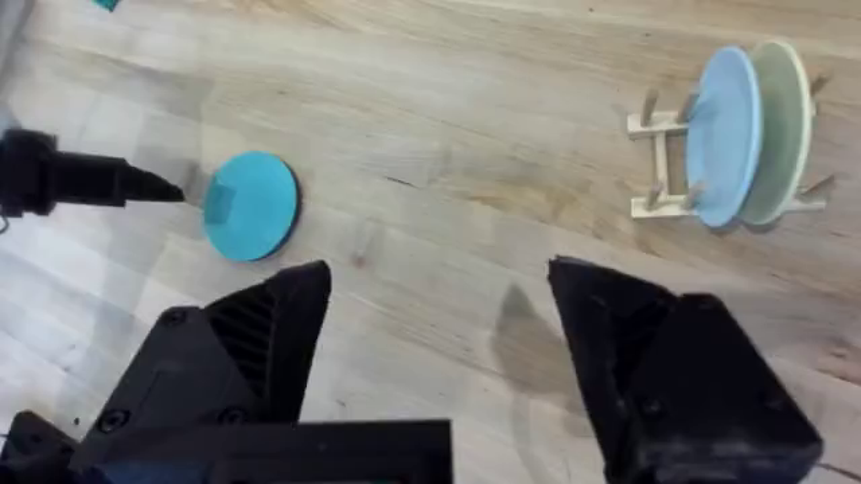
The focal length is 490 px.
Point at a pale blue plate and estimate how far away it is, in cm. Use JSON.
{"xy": [723, 135], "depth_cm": 31.6}
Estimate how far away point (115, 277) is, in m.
0.56
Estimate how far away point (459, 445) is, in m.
0.41
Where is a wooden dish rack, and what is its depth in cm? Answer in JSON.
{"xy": [661, 168], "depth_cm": 38.3}
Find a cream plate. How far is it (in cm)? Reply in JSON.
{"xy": [778, 121], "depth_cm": 28.7}
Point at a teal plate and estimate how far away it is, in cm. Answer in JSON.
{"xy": [249, 205], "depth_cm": 51.1}
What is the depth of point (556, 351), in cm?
39.6
